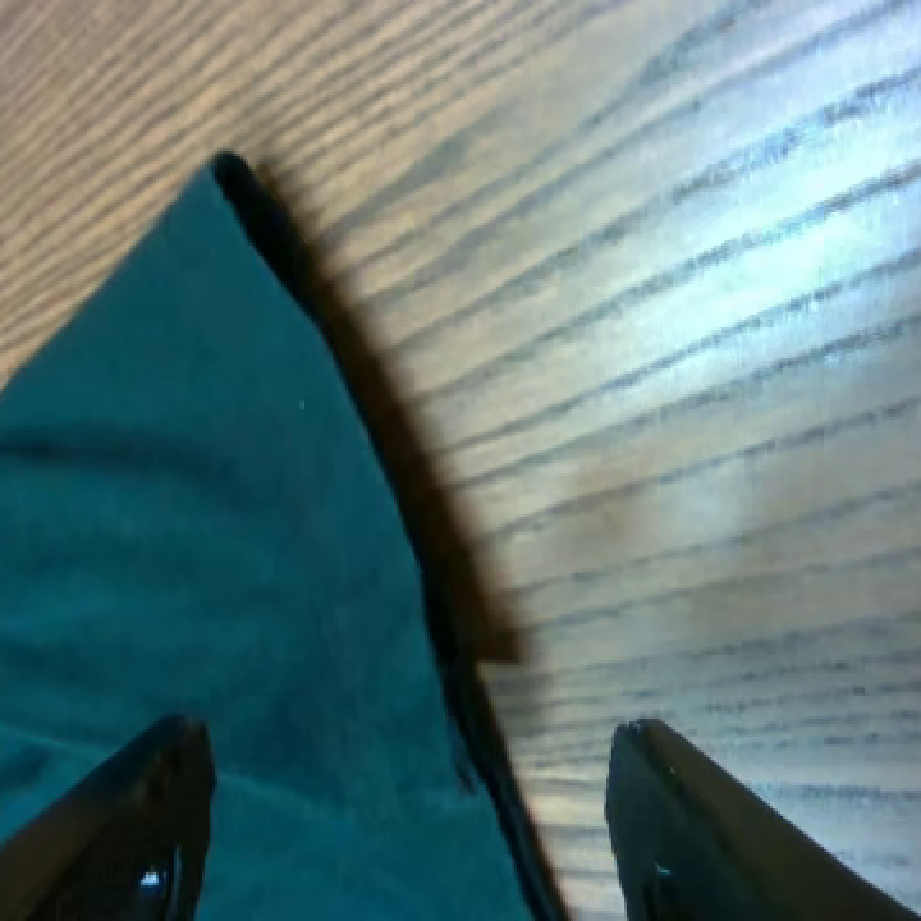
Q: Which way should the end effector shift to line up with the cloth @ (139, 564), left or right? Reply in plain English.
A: For the cloth, it's left.
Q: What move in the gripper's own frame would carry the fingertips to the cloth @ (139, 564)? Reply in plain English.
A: It's 6.7 cm to the left, 3.8 cm down and 10.3 cm forward in the gripper's frame.
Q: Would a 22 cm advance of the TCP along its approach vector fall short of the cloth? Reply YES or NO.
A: NO.
